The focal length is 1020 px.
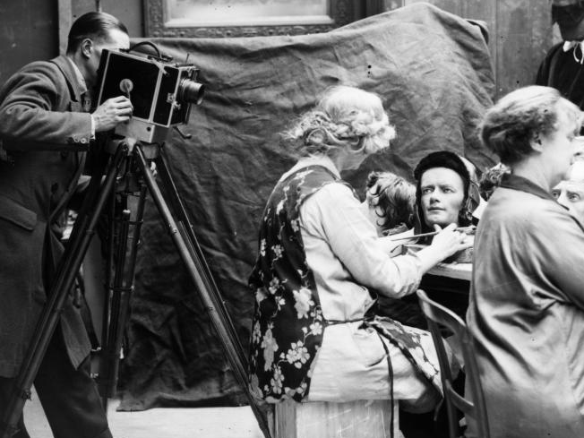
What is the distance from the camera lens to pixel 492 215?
260 centimetres

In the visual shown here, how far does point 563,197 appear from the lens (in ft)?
12.6

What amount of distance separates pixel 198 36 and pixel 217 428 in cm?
222

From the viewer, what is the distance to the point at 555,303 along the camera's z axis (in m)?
2.49

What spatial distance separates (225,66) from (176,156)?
480 millimetres

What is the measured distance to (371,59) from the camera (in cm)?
484

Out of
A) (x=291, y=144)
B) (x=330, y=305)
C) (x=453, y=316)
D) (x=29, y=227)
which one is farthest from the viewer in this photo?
(x=291, y=144)

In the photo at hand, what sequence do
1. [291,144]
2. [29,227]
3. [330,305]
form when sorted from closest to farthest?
[330,305] < [29,227] < [291,144]

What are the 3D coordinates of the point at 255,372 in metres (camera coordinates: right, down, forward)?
(-0.11, 0.47, 3.15)

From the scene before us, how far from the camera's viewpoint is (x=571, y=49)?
4.90m

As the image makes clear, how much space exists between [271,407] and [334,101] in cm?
103

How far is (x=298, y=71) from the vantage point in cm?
480

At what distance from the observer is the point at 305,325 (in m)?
3.02

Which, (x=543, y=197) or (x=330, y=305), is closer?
(x=543, y=197)

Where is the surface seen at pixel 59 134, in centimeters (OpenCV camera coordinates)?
(-78, -28, 346)

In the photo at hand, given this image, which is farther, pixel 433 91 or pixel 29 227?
pixel 433 91

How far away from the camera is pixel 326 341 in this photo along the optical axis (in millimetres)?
3016

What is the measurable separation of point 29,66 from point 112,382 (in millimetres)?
1230

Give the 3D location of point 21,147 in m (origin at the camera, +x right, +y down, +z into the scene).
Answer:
(-0.92, -0.24, 3.51)

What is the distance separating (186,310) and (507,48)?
2.19m

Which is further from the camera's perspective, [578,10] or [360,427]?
[578,10]

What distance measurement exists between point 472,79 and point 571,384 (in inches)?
105

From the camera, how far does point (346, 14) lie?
562 centimetres
